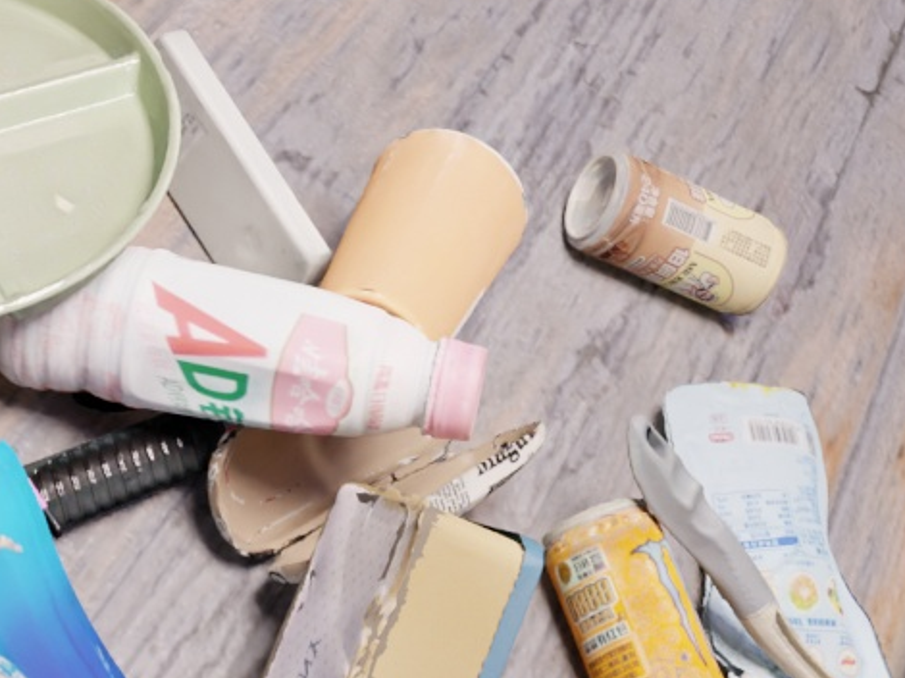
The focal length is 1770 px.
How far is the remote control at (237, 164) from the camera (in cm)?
82.3
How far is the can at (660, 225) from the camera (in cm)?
97.7
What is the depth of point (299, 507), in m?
0.741
